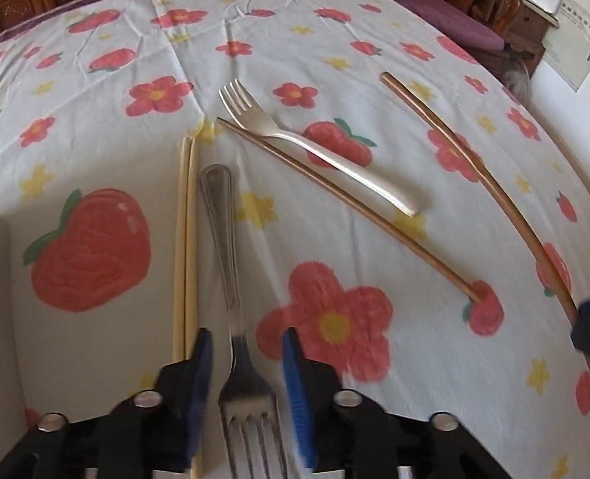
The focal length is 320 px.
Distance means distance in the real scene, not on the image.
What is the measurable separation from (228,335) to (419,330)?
3.86 inches

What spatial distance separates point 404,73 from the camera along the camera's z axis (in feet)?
0.945

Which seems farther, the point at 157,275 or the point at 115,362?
the point at 157,275

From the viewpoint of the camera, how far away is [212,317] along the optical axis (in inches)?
5.74

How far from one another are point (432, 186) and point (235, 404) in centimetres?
18.4

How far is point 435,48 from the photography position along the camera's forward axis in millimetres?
349

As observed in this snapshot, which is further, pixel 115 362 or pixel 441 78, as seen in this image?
pixel 441 78

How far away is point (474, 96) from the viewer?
29.8 cm

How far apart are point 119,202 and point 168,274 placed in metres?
0.058

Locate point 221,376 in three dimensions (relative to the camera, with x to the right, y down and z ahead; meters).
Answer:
(-0.032, 0.061, 0.133)

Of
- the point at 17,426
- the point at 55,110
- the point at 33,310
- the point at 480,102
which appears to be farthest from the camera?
the point at 480,102

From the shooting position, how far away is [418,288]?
0.170 metres

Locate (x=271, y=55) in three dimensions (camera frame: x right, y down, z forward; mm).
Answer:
(-17, -172, 268)

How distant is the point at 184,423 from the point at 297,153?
17.3cm

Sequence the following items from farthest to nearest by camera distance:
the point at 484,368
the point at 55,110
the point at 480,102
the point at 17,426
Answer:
the point at 480,102, the point at 55,110, the point at 484,368, the point at 17,426

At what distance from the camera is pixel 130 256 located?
0.154 meters

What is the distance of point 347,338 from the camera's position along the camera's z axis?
0.150m

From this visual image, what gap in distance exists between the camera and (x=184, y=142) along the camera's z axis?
19.5cm

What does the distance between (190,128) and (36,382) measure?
186 mm

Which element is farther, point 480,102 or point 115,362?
point 480,102

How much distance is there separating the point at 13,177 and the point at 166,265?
152 mm

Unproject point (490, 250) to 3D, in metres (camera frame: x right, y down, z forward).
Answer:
(0.134, 0.005, 0.192)

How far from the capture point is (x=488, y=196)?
0.713 feet
